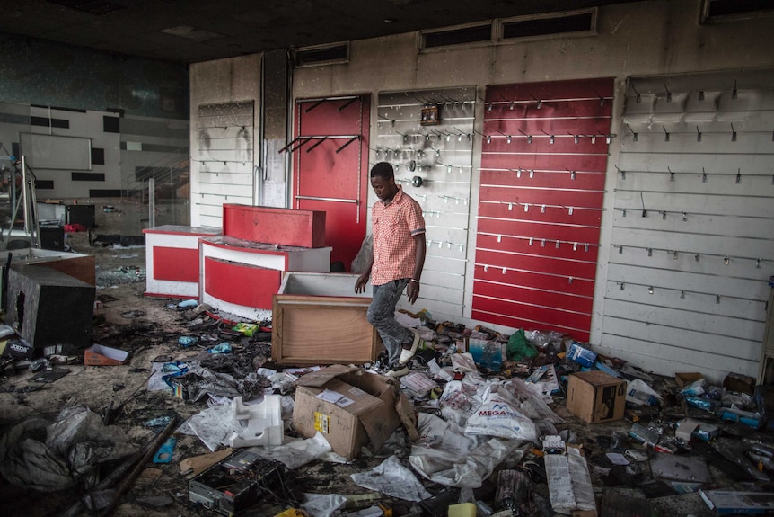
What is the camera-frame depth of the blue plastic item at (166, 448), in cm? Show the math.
Edge pixels: (174, 437), (155, 463)
Physical span parallel to the image plane ≈ 21.6 cm
Apparent span = sqrt((174 - 155)^2 + (463 - 437)^2) = 32 px
Focal length ≈ 530 px
Distance from the camera = focal length * physical span / apparent span = 530 * 21.6 / 32 = 357.8 cm
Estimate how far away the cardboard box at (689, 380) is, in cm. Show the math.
Edge pixels: (674, 379), (703, 378)
Physical span parallel to the image plane ≈ 29.0 cm
Apparent span = sqrt((703 - 674)^2 + (379 - 378)^2) = 29 px
Distance from the camera = focal length * physical span / apparent span = 530 * 29.0 / 29 = 530.0 cm
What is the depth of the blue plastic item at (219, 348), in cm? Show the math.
Edge pixels: (208, 350), (231, 346)
Physical span parallel to the image plane ≈ 24.9 cm
Apparent span = sqrt((231 - 208)^2 + (350 - 346)^2) = 23 px
Distance from the camera = focal length * physical span / apparent span = 530 * 24.9 / 23 = 573.8 cm
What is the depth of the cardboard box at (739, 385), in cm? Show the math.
Edge pixels: (723, 380), (755, 387)
Physical span parallel to the image plane ≈ 30.9 cm
Apparent span = sqrt((755 - 723)^2 + (387 - 380)^2) = 33 px
Distance from the camera = focal length * physical span / apparent span = 530 * 30.9 / 33 = 496.3 cm
